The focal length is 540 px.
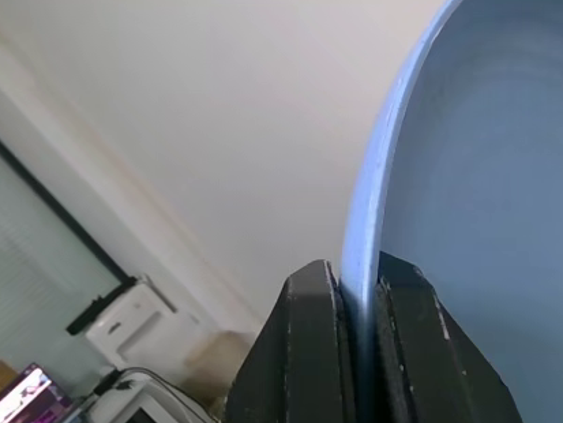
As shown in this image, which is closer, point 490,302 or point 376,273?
point 376,273

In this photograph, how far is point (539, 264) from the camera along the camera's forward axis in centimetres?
14.1

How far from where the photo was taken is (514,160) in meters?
0.141

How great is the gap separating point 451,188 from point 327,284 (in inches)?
2.42

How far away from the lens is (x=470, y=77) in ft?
0.424

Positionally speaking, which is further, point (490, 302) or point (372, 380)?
point (490, 302)

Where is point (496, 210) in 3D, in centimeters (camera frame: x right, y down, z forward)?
(5.4, 0.0, 13.4)

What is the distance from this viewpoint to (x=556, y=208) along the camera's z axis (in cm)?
15.0

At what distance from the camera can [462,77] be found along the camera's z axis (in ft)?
0.417

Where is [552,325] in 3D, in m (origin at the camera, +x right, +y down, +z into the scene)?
(0.072, 0.030, 0.140)

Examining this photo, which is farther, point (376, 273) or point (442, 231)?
point (442, 231)

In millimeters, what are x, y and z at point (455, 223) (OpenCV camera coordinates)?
(41, 3, 125)

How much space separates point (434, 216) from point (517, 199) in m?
0.033

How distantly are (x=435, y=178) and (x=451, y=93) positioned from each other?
0.020 metres

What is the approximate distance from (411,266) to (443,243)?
4.5cm

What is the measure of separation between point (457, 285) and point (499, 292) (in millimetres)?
15

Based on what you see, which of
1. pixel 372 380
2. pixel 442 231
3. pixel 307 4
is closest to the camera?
pixel 372 380

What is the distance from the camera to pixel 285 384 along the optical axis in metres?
0.063

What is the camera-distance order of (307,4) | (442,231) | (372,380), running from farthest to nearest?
(307,4), (442,231), (372,380)

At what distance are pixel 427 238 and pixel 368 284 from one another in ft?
0.156

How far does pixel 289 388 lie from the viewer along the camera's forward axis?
6.2 centimetres

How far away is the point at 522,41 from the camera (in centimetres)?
13.9

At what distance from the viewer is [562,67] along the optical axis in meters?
0.151
